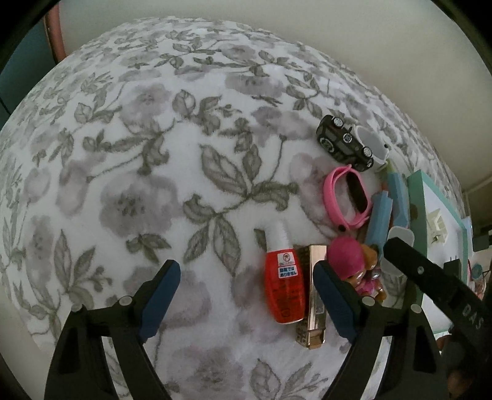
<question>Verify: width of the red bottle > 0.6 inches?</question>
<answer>yes</answer>
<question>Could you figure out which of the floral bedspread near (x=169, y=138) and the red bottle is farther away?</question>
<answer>the floral bedspread</answer>
